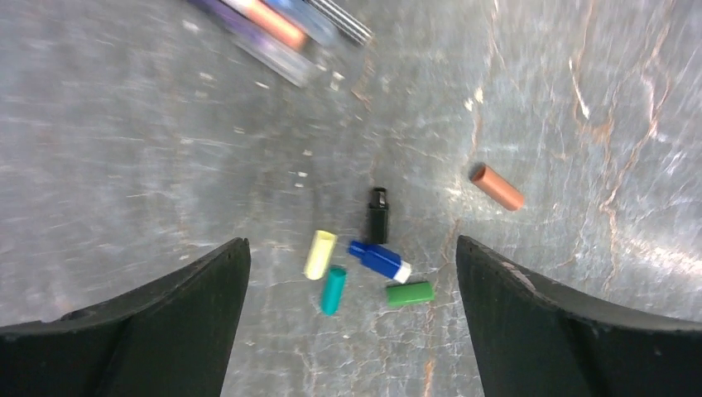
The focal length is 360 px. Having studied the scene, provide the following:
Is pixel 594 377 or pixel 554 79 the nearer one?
pixel 594 377

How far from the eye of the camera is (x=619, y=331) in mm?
57

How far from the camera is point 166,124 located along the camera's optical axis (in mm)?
211

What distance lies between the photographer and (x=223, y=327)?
0.389 feet

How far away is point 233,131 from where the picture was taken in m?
0.211

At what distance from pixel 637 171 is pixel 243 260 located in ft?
0.726

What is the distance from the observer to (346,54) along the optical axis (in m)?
0.194

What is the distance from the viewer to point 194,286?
0.098 meters

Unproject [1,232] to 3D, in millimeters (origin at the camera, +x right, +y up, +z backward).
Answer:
(-242, -23, -242)

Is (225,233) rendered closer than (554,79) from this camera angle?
No

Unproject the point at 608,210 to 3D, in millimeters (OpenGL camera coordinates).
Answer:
(152, -7, -215)

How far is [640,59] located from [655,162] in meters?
0.060

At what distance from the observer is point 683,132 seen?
19.8cm

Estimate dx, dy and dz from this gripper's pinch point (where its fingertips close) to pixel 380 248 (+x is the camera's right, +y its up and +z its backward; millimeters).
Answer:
(17, -12, -76)

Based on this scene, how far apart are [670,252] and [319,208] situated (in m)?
0.222

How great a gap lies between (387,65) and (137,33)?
14.0 cm

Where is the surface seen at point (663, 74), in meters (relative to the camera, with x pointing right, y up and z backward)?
(0.163, 0.067, -0.189)

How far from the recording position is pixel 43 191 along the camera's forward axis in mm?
230

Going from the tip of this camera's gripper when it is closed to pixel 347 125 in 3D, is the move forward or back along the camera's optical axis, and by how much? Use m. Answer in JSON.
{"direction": "forward", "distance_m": 0.057}

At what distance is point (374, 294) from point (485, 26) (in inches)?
6.86

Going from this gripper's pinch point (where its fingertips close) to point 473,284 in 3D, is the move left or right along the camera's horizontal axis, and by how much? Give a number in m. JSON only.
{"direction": "right", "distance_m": 0.043}

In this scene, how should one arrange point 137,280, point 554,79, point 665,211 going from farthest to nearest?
point 137,280 > point 665,211 > point 554,79

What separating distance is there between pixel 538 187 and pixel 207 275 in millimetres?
189

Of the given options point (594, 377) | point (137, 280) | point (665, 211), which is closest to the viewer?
point (594, 377)

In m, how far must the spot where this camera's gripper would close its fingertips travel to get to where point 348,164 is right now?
0.076

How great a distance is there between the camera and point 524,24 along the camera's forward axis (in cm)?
18.5

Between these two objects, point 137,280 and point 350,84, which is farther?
point 137,280
